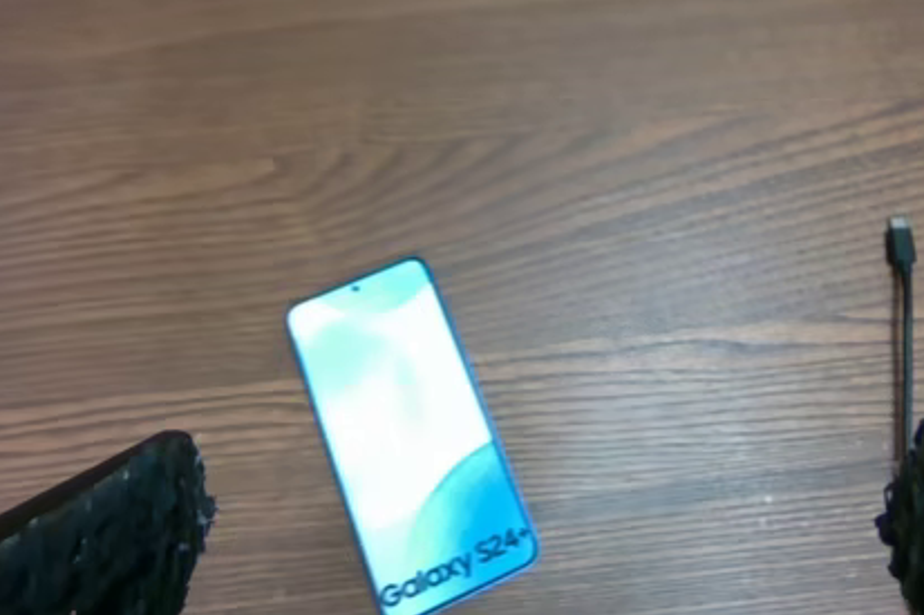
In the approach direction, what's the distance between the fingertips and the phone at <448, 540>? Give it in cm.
Around 15.8 centimeters

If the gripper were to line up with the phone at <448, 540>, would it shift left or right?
Left

